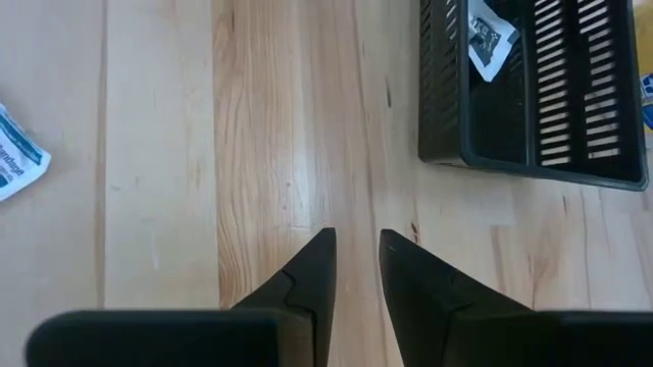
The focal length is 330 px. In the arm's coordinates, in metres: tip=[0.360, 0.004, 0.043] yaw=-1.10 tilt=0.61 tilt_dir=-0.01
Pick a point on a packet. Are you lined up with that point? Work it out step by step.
Packet: pixel (23, 157)
Where the gripper would land, going straight down: (314, 242)
Gap right in the picture: about -0.119 m
Gap up in the picture: about 0.031 m
Picture right, in the arm's axes = (cos(yaw), sin(yaw)) = (cos(-1.10), sin(-1.10)) = (0.454, -0.891)
Picture up, in the arm's axes = (-sin(yaw), cos(yaw)) = (0.891, 0.454)
Move = gap right * picture right + gap up * picture up = -0.119 * (0.454, -0.891) + 0.031 * (0.891, 0.454) = (-0.026, 0.120) m
Target = tip + move = (0.360, 0.004) + (-0.026, 0.120) = (0.334, 0.124) m
Length of the move = sqrt((-0.026)^2 + 0.120^2) = 0.123 m
Lined up (within 0.02 m)? 0.123 >= 0.02, so no
